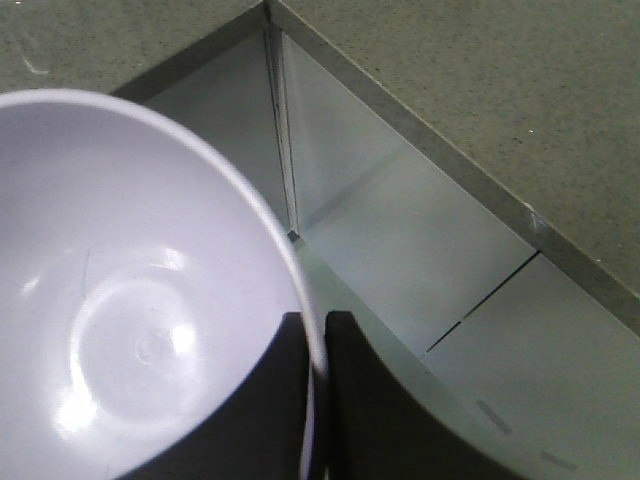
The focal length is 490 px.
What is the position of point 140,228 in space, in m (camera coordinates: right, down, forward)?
(-0.057, 0.001, 0.159)

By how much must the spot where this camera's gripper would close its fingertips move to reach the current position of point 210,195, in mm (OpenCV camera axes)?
(-31, -38, 21)

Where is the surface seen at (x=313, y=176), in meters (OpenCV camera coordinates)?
(-0.010, -0.078, 0.805)

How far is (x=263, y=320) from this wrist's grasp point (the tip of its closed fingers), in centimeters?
3.1

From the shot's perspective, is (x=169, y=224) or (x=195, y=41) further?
(x=195, y=41)

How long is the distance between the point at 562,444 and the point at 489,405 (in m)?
0.140

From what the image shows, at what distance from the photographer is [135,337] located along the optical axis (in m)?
0.163

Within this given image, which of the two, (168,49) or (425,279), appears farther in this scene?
(425,279)

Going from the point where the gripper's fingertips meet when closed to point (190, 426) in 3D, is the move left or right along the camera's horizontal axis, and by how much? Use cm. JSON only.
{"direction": "left", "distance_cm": 4.0}

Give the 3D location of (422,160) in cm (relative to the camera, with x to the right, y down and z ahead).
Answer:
(10.6, -6.6, 51.0)

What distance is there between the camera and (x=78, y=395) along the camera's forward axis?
161mm

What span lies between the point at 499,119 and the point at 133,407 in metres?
0.414

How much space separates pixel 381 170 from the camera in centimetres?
59.8

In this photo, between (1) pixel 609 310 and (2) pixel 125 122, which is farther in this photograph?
(1) pixel 609 310

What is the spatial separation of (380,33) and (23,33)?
386mm

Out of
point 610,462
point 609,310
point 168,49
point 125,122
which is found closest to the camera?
point 125,122

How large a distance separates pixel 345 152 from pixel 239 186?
0.544 m

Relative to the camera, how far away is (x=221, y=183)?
0.448 ft

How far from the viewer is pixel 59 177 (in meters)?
0.146

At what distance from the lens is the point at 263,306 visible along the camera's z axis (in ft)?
0.478

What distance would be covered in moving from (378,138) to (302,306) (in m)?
0.463

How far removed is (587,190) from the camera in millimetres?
432

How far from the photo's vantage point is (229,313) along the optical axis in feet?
0.508

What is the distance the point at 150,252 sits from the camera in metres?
0.163

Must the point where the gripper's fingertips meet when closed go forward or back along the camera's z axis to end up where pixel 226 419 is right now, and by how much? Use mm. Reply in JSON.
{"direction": "back", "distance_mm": 47}

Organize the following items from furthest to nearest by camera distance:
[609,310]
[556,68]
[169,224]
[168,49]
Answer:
[168,49] > [556,68] > [609,310] > [169,224]

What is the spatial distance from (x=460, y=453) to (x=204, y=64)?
1.804ft
